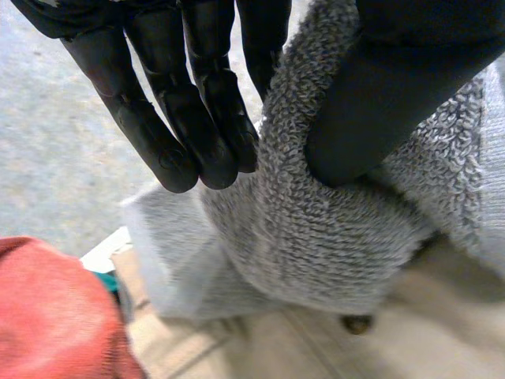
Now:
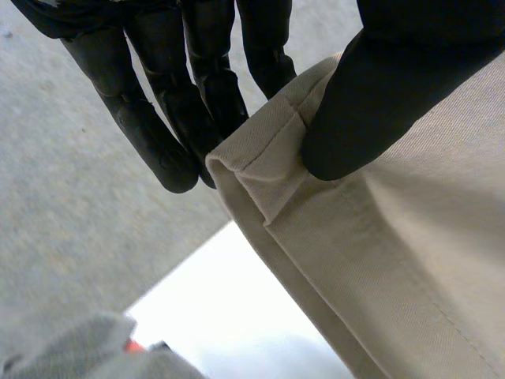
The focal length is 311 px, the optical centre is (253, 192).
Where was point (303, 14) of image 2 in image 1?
out of view
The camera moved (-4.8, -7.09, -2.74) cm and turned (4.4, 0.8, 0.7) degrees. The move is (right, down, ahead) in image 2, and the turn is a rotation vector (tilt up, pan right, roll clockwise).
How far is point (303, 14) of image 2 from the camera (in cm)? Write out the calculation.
In image 1: out of view, so can't triangulate
Depth by eye ≈ 73.2 cm
